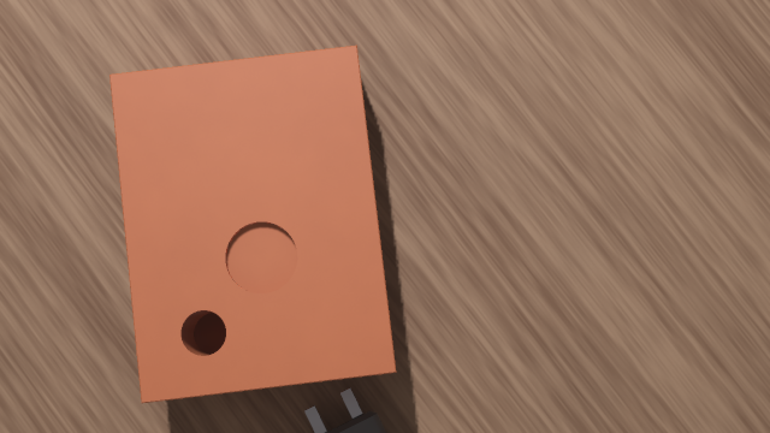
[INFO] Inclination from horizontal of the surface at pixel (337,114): 0°
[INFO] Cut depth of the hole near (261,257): 0.004 meters
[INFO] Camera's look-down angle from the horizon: 84°
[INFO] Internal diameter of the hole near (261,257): 0.037 meters
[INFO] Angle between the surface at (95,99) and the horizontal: 0°
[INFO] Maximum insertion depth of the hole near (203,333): 0.040 meters
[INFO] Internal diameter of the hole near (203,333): 0.023 meters
